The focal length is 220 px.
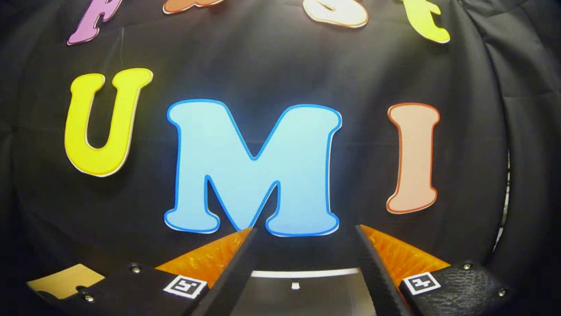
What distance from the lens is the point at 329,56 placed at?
420 mm

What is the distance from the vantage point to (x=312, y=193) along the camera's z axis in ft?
1.318

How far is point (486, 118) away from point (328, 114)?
513mm

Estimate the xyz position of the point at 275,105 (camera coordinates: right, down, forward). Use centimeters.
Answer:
(-1.1, -11.5, 40.9)

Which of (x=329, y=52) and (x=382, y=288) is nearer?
(x=382, y=288)

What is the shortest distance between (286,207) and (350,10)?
0.572m

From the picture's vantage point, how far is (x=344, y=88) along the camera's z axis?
16.46 inches

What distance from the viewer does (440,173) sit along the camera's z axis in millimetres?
430

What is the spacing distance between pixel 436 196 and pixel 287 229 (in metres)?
0.368

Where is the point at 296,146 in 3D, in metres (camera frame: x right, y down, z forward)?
(0.030, -0.023, 0.403)

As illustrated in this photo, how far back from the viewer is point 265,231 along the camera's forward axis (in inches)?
15.70

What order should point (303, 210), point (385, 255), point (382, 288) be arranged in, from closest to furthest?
1. point (382, 288)
2. point (385, 255)
3. point (303, 210)

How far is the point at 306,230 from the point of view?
1.320 feet

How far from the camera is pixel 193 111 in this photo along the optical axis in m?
0.395

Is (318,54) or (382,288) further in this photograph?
(318,54)

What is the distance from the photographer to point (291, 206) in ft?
1.306

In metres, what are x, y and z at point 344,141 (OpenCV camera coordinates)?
(0.127, -0.035, 0.413)

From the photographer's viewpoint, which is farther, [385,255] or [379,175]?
[379,175]

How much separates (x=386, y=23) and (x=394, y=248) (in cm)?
61.4

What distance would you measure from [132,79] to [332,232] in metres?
0.586

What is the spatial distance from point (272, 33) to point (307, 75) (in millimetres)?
147

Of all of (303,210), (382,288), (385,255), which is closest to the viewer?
(382,288)

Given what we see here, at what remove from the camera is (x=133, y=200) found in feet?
1.281
